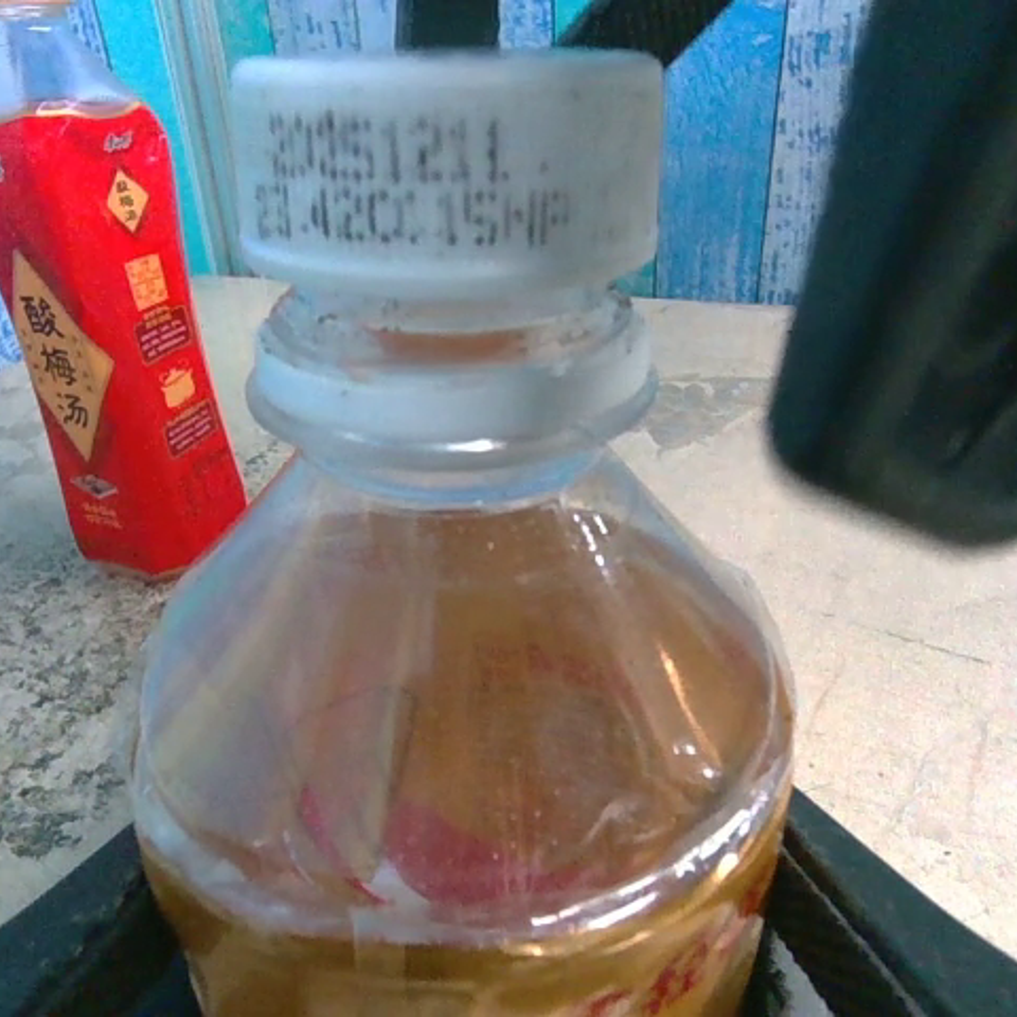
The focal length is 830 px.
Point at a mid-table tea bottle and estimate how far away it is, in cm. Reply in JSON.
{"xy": [56, 157], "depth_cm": 25.2}
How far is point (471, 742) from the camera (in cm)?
6.0
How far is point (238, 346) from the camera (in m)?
0.578
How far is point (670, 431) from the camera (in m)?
0.428
